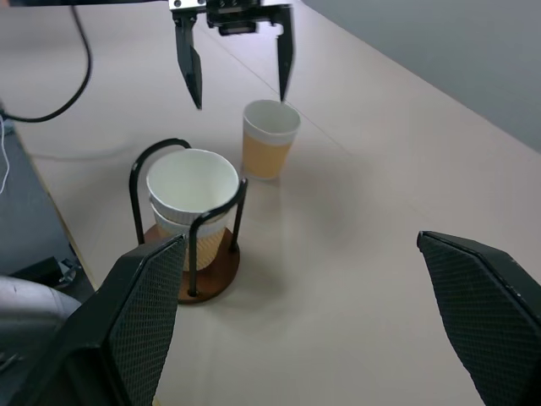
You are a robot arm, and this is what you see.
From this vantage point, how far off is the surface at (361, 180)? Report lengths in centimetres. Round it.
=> ~48 cm
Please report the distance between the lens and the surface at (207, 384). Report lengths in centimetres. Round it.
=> ~28 cm
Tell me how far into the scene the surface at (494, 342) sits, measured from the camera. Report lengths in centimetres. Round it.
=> ~7 cm
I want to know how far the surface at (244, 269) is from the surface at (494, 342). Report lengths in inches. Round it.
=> ~12 in
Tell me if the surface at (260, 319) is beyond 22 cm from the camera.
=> Yes
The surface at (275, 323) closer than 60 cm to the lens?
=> Yes
